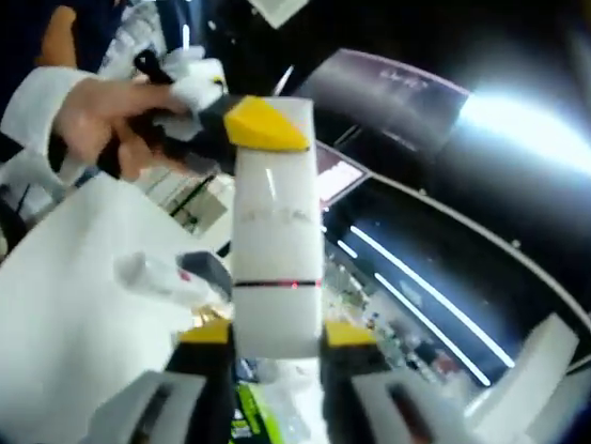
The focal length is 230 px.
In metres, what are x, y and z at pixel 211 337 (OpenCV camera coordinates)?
(-0.036, 0.051, 0.084)

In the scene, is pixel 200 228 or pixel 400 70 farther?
pixel 200 228

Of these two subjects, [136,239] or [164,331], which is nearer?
[164,331]

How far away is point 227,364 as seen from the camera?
7.1 cm

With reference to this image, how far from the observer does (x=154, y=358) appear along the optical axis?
11.6 centimetres

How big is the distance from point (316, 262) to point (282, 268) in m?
0.017

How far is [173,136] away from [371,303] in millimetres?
5586

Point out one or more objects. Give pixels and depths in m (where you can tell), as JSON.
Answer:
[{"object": "broad white tube", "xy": [277, 229], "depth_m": 0.112}, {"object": "white table", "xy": [58, 336]}]

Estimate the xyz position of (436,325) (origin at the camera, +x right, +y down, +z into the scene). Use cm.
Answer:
(343.4, 244.1, 417.8)

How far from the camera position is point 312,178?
0.124 metres

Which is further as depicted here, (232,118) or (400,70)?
(400,70)

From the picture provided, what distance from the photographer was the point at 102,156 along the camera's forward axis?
13.4cm

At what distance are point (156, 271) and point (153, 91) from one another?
146 mm

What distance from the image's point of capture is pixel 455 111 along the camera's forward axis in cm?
48.3

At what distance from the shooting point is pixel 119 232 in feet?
0.601

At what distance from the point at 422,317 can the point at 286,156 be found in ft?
19.117

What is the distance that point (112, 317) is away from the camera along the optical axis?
0.108 meters

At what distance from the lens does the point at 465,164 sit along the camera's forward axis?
1.902 meters
